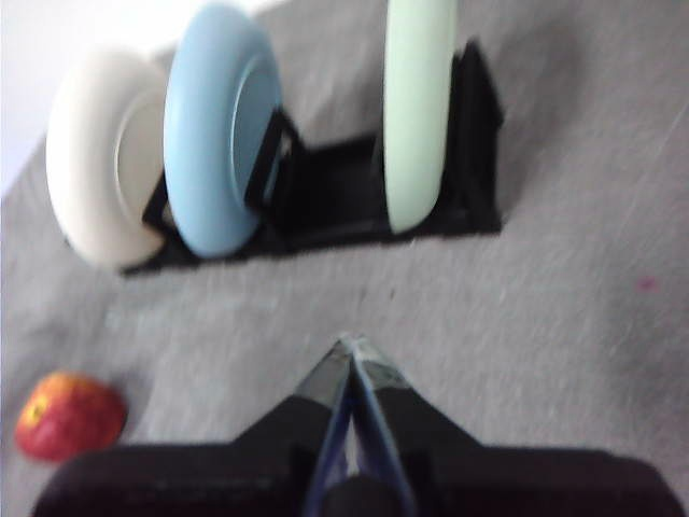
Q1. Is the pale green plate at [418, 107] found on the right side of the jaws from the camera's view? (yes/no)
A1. Yes

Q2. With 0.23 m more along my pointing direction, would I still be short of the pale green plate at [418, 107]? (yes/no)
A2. No

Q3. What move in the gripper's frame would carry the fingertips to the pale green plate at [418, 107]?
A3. Right by 0.031 m, up by 0.055 m and forward by 0.125 m

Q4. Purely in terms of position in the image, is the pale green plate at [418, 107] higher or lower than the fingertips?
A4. Higher

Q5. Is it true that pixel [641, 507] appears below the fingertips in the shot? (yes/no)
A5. Yes

